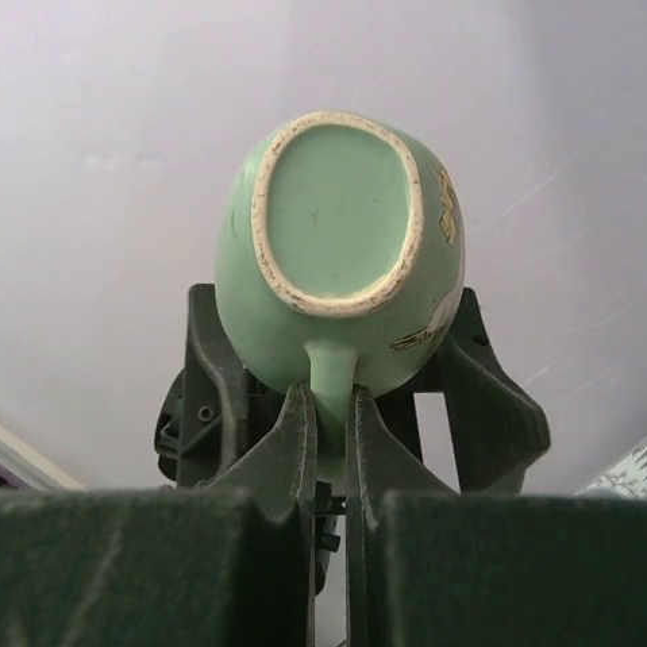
<question>Not the length, the width: how wide is the green mug seen at (334, 203)? (in metres)</question>
<answer>0.066</answer>
